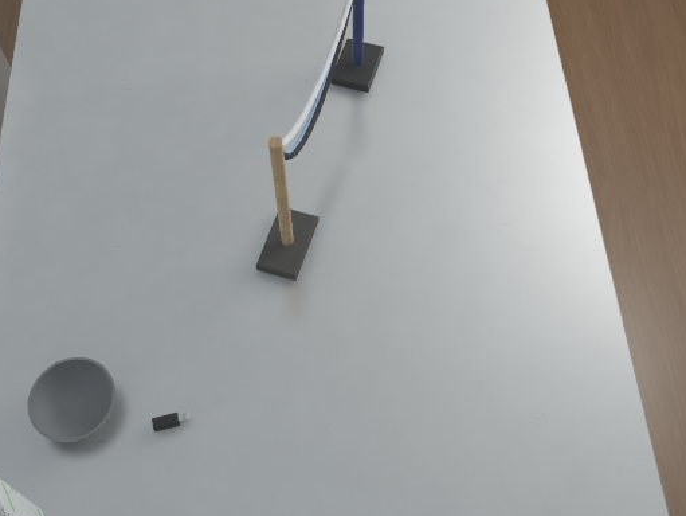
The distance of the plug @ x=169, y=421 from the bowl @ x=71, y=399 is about 11.9 cm.
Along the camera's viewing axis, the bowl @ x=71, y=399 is 103.3 cm out.
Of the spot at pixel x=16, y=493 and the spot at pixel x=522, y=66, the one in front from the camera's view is the spot at pixel x=16, y=493.
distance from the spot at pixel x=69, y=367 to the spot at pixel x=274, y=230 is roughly 29.0 cm
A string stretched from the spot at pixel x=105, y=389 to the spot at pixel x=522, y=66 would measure 70.4 cm.
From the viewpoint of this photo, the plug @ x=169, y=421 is 101.2 cm away.
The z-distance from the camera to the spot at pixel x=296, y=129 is 98.6 cm.
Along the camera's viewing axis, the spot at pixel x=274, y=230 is 111.9 cm out.
